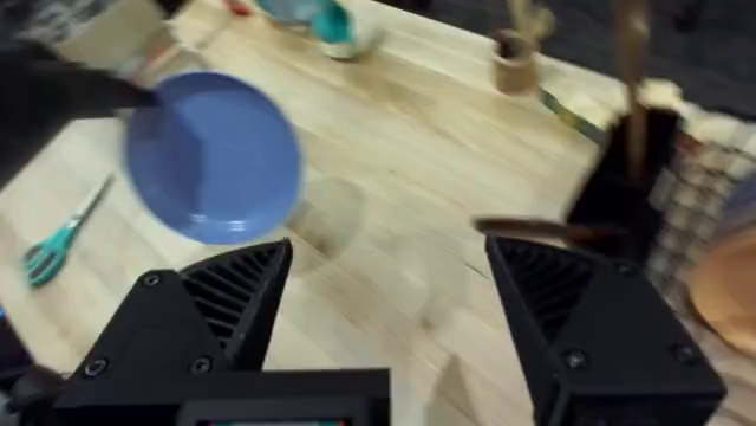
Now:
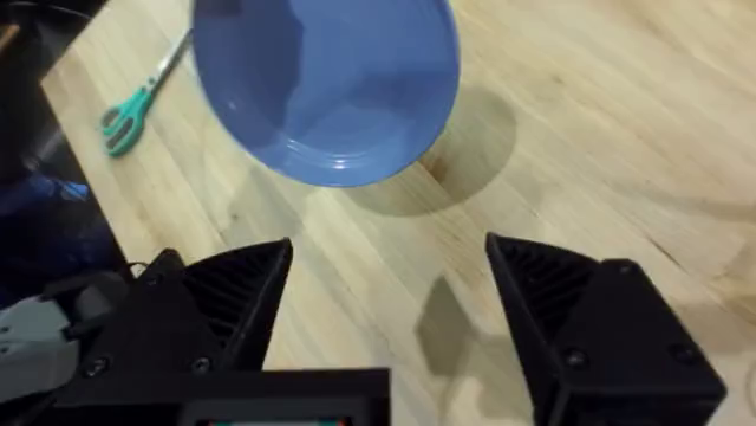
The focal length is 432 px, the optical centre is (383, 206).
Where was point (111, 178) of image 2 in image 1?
[32, 306]
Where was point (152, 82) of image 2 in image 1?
[76, 217]
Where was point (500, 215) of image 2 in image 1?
[369, 267]
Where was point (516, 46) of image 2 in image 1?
[364, 154]
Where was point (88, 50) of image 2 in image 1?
[10, 200]
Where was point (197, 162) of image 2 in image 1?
[120, 276]
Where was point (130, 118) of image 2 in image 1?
[53, 251]
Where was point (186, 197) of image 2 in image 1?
[108, 307]
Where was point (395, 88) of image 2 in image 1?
[271, 178]
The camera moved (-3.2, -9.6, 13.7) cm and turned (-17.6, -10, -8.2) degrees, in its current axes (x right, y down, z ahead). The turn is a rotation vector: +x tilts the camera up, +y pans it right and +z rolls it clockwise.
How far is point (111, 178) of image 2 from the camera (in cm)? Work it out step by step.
In image 1: (32, 306)
Lens distortion: small
With the camera's turn undone = (32, 306) rotated by (17.6, 10, 8.2) degrees = (144, 128)
Parallax in y = 128 − 178 = -50 px
Pixels from centre = 128 − 206 = -78 px
Depth = (focal length × move down − pixels from centre × move ahead) / parallax = (432 × (-9.6) − (-78) × 13.7) / (-50) = (-4147.2 − (-1068.6)) / (-50) = -3078.6 / (-50) = 61.6 cm
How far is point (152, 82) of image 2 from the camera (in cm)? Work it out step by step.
In image 1: (76, 217)
Lens distortion: small
With the camera's turn undone = (76, 217) rotated by (17.6, 10, 8.2) degrees = (176, 49)
Parallax in y = 49 − 82 = -33 px
Pixels from centre = 49 − 206 = -157 px
Depth = (focal length × move down − pixels from centre × move ahead) / parallax = (432 × (-9.6) − (-157) × 13.7) / (-33) = (-4147.2 − (-2150.9)) / (-33) = -1996.3 / (-33) = 60.5 cm
